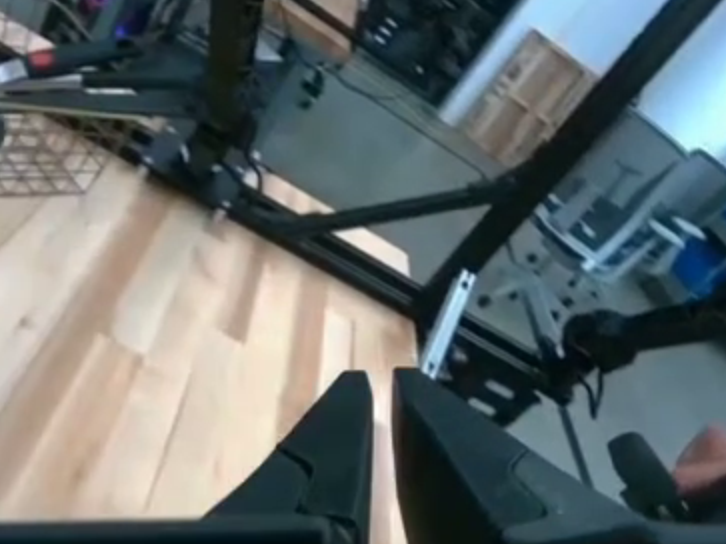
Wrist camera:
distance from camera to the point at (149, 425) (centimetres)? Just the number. 51.9
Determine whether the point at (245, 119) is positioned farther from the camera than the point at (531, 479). yes
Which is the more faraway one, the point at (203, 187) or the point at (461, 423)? point at (203, 187)
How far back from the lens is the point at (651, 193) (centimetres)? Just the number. 309.9
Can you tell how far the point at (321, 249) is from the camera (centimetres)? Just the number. 87.7
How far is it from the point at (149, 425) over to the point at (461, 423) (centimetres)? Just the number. 48.7
